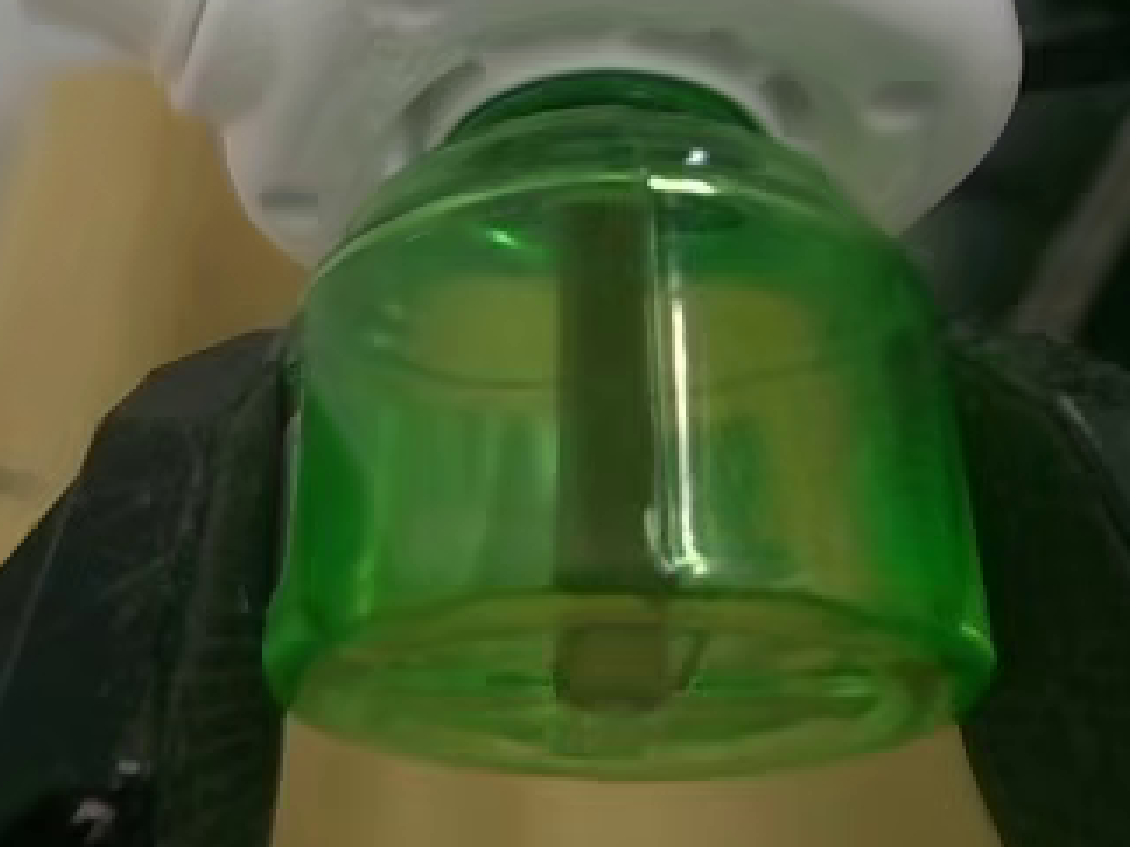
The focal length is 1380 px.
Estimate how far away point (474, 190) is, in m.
0.078
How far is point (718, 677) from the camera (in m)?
0.077
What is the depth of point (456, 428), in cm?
7.2
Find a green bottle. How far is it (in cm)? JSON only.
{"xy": [631, 512], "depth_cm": 6.8}
